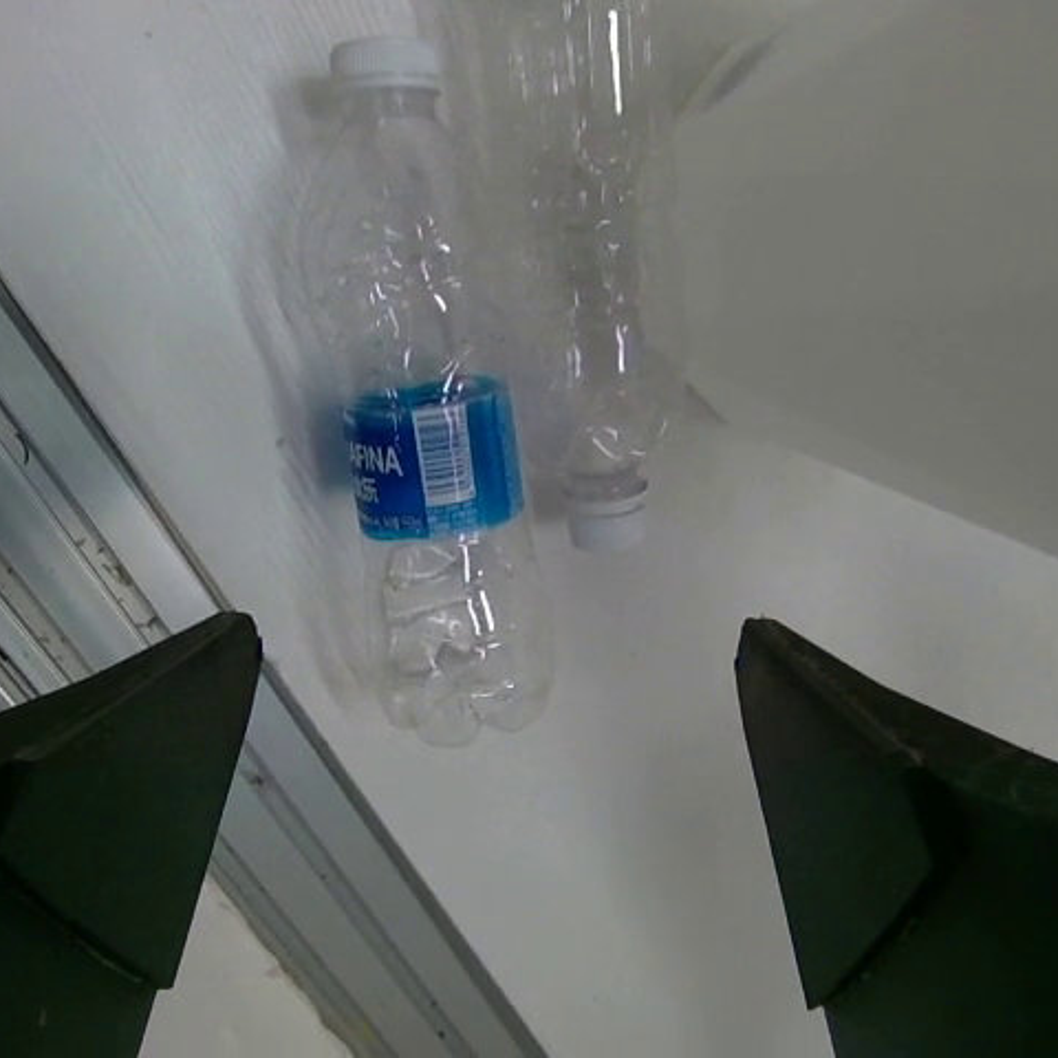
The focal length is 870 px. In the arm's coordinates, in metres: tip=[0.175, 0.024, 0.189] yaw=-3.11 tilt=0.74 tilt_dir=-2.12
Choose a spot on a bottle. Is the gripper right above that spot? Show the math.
Bottle: at (411, 325)
Spot straight below the gripper: (280, 455)
Gap right in the picture: about 0.034 m
Gap up in the picture: about 0.047 m
Picture right, in the arm's axes = (cos(yaw), sin(yaw)) = (cos(-3.11), sin(-3.11)) = (-1.000, -0.032)
Picture up, in the arm's axes = (-sin(yaw), cos(yaw)) = (0.032, -1.000)
Move = gap right * picture right + gap up * picture up = 0.034 * (-1.000, -0.032) + 0.047 * (0.032, -1.000) = (-0.032, -0.048) m
New position = tip + move = (0.175, 0.024) + (-0.032, -0.048) = (0.143, -0.024) m
Distance to move = sqrt((-0.032)^2 + (-0.048)^2) = 0.058 m
Lined up (within 0.02 m)? 0.058 >= 0.02, so no
